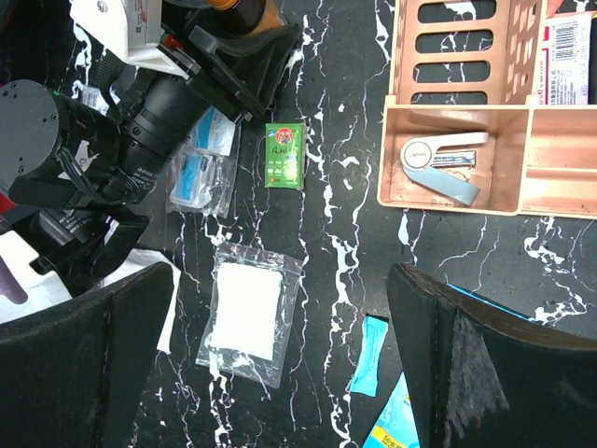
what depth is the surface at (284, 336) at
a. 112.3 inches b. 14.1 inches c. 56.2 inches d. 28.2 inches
b
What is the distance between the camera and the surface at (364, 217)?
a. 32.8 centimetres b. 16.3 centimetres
a
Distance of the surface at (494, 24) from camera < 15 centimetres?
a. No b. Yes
a
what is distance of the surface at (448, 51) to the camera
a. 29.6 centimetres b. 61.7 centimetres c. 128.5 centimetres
a
